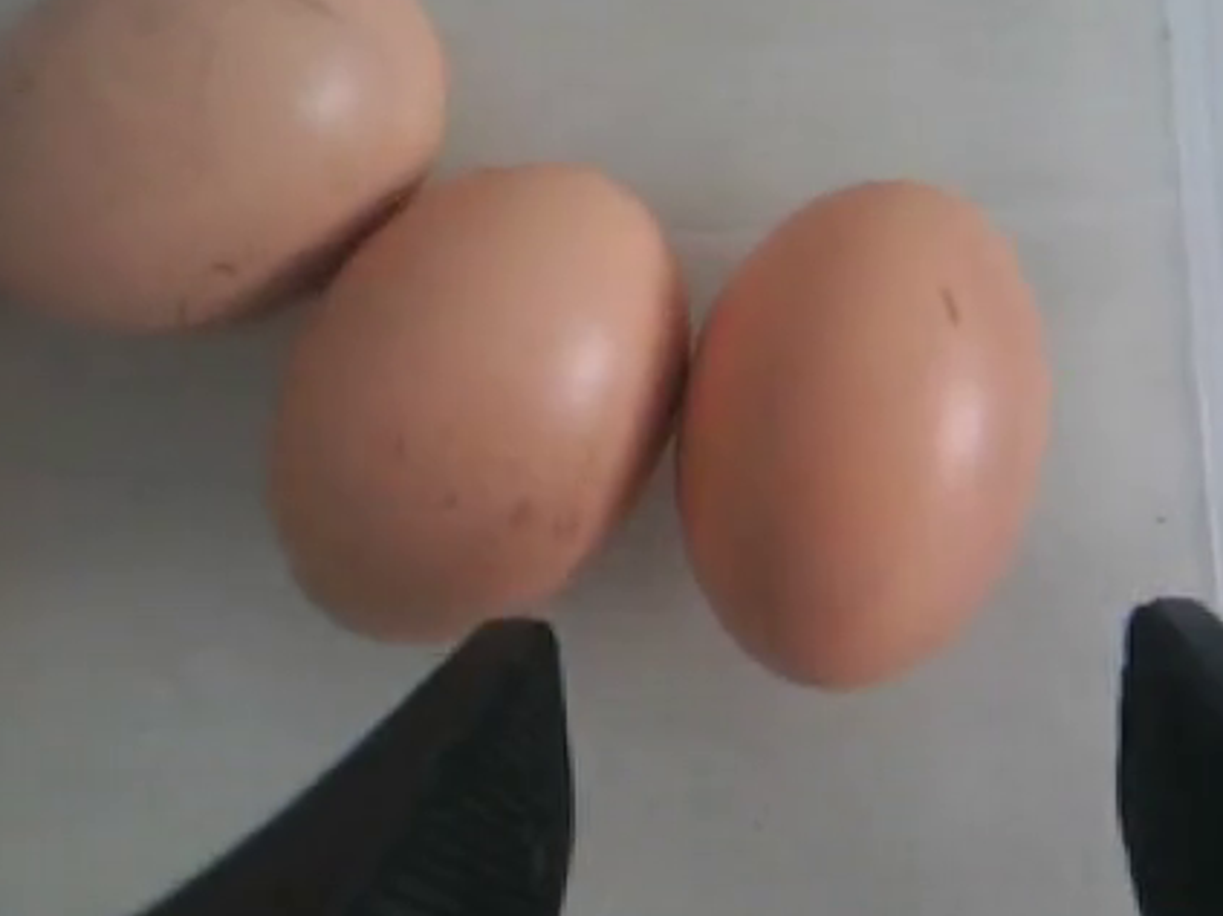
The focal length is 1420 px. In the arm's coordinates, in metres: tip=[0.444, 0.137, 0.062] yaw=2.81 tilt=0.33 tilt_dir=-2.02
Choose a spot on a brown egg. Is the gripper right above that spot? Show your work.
Brown egg: at (863, 431)
Going straight down, the gripper lands at: (819, 626)
Gap right in the image ~ 0.003 m
Gap up in the image ~ 0.021 m
Image right, in the arm's axes = (cos(yaw), sin(yaw)) = (cos(2.81), sin(2.81)) = (-0.946, 0.326)
Image up, in the arm's axes = (-sin(yaw), cos(yaw)) = (-0.326, -0.946)
Move = gap right * image right + gap up * image up = 0.003 * (-0.946, 0.326) + 0.021 * (-0.326, -0.946) = (-0.010, -0.019) m
New position = tip + move = (0.444, 0.137) + (-0.010, -0.019) = (0.434, 0.118) m
Length of the move = sqrt((-0.010)**2 + (-0.019)**2) = 0.021 m
Lined up (within 0.02 m)? 0.021 >= 0.02, so no
